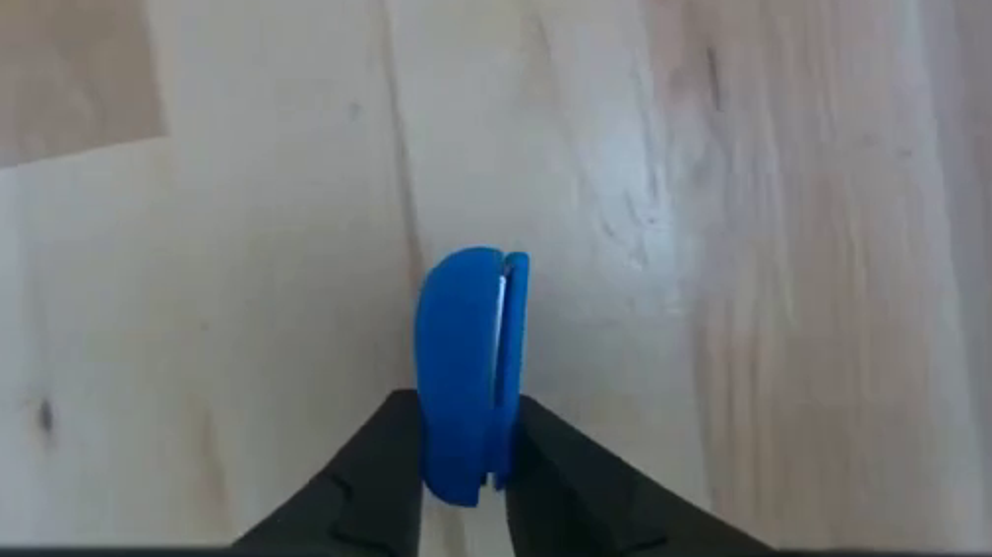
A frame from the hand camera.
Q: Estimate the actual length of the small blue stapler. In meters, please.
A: ~0.04 meters
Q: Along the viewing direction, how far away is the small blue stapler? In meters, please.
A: ~0.09 meters
